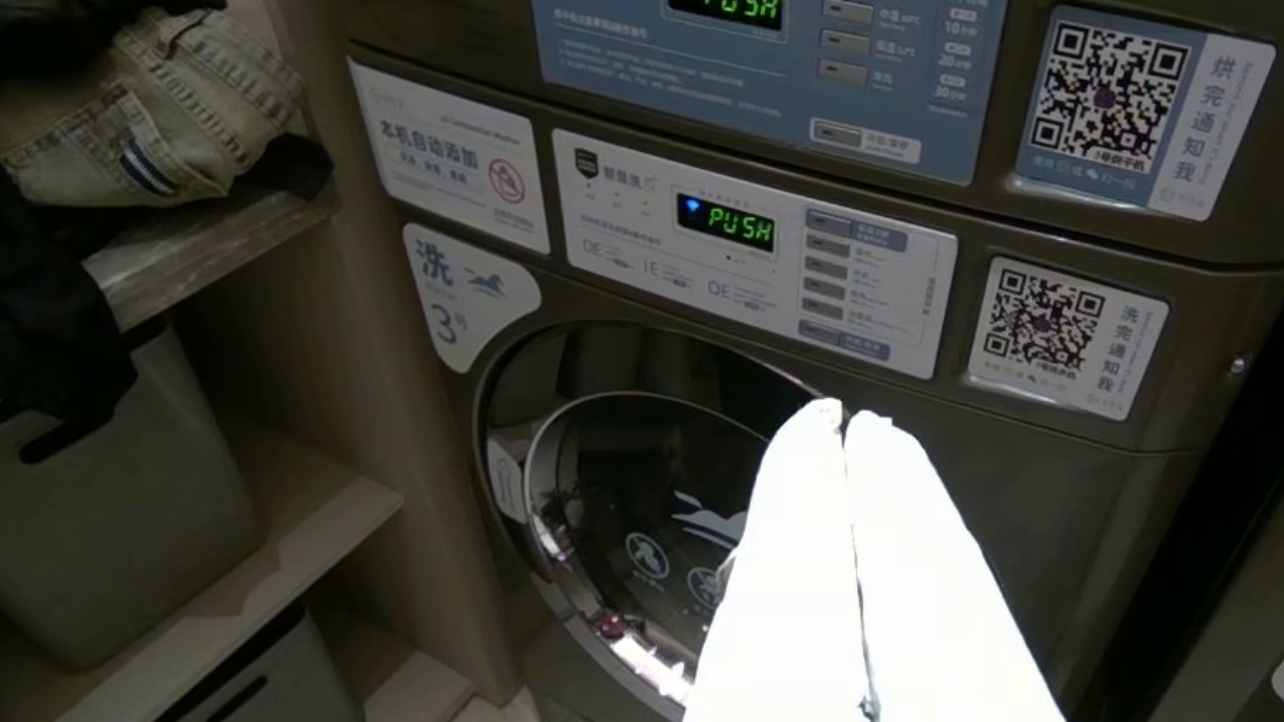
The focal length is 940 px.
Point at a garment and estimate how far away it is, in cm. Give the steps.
Pixel: (140, 130)
Endpoints: (20, 187), (276, 55)
Apparent size = √((276 - 20)² + (187 - 55)²) = 288 px
Actual size ≈ 19.7 cm
Depth = focal length · actual size / apparent size = 940 · 19.7 / 288 = 64.3 cm
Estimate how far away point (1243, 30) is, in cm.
41.3
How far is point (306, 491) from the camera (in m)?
1.117
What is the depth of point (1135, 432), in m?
0.575
